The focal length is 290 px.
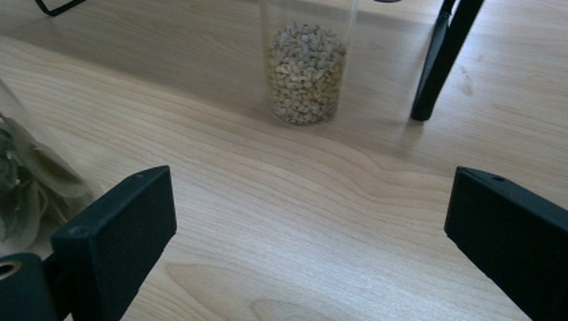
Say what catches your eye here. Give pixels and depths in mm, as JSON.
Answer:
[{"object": "black leg", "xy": [444, 56], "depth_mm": 195}]

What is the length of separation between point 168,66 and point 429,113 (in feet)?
0.829

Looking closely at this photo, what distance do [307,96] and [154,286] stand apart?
160 mm

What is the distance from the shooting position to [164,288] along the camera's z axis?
166 mm

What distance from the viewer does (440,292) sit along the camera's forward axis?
0.161m

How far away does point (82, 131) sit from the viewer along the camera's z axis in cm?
24.5

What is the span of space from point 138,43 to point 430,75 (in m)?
0.305

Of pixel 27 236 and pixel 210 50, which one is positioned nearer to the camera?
pixel 27 236

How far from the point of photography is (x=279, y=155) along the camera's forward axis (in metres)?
0.224

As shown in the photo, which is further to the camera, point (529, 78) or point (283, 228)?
point (529, 78)

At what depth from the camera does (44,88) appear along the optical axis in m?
0.282

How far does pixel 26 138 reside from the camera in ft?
0.474

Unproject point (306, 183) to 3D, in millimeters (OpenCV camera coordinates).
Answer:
(16, 17, 207)

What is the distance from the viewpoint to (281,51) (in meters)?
0.196

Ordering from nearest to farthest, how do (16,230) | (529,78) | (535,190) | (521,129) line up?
1. (16,230)
2. (535,190)
3. (521,129)
4. (529,78)

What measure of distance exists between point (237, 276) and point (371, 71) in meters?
0.226

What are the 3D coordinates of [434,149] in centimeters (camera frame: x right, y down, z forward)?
(11.7, -0.8, 22.4)

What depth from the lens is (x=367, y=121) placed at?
0.245m
